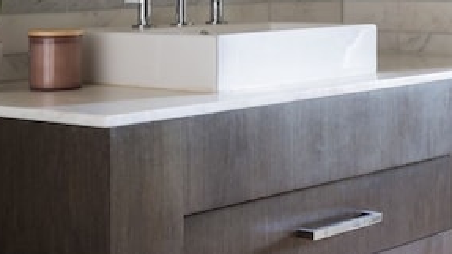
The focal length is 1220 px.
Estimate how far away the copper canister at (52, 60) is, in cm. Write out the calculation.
Opposite edges: (55, 29), (55, 91)
Actual size: about 10.2 cm
Size in pixels = 91 - 29 = 62 px
Distance = focal length * actual size / size in pixels = 1220 * 10.2 / 62 = 200.7 cm
